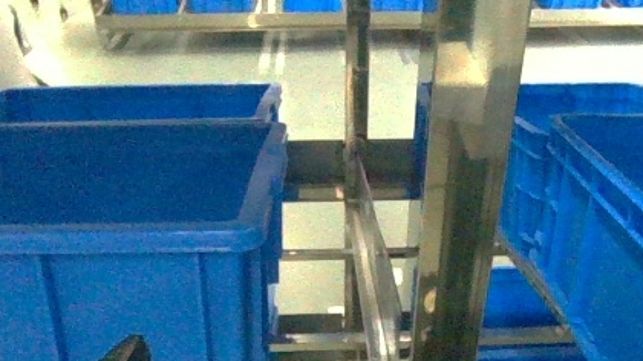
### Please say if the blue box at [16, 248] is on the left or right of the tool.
left

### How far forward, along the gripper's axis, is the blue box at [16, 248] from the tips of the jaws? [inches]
around 9.1 in

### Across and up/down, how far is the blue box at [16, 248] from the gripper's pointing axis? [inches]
left by 8.3 in, down by 5.5 in

